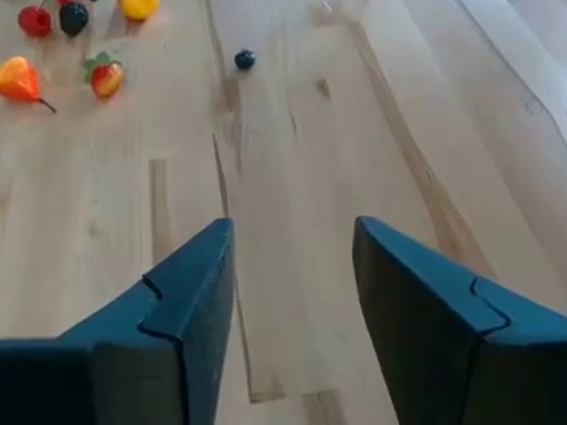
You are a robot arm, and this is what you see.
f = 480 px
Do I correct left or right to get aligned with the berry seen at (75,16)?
left
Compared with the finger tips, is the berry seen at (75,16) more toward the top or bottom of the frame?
top
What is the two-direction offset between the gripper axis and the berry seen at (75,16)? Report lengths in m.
left by 0.157 m; up by 0.031 m
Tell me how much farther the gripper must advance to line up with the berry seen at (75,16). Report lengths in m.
0.300 m
